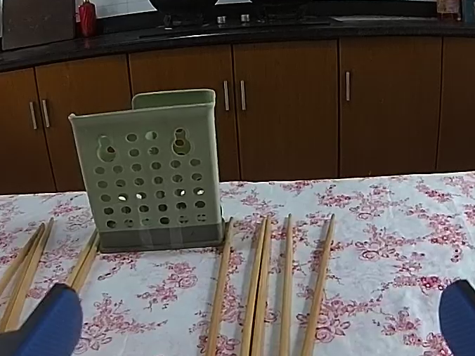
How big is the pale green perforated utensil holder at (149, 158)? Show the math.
Actual span ≈ 15.5 cm
Opposite edges: (141, 93), (153, 249)
Span in pixels = √((153 - 141)² + (249 - 93)²) = 156 px
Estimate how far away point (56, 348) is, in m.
0.092
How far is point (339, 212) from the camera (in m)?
0.474
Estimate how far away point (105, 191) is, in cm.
38.8
